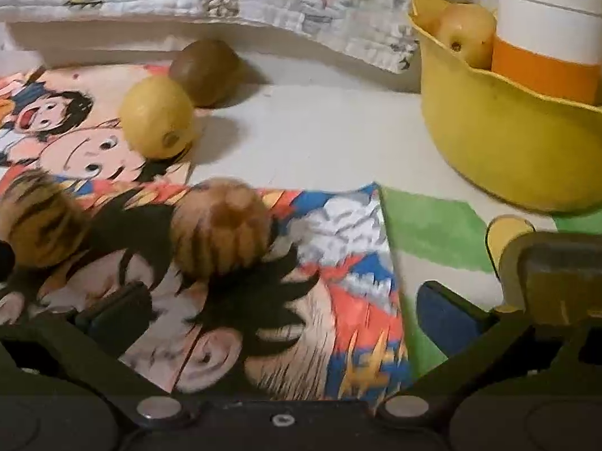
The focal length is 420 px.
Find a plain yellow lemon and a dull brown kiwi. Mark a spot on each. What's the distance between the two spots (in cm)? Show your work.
Plain yellow lemon: pixel (158, 117), depth: about 26.2 cm
Dull brown kiwi: pixel (206, 72), depth: about 33.3 cm
Difference in the image plane: about 5.2 cm
Depth difference = 33.3 - 26.2 = 7.1 cm
Straight-line distance = sqrt(difference in the image plane^2 + depth difference^2) = sqrt(5.2^2 + 7.1^2) = 8.8 cm
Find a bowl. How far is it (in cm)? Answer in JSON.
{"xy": [523, 156], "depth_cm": 21.4}
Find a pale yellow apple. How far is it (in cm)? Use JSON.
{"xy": [466, 35], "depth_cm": 26.1}
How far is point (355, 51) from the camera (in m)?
0.340
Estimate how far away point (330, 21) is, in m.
0.321
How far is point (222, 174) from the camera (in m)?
0.281
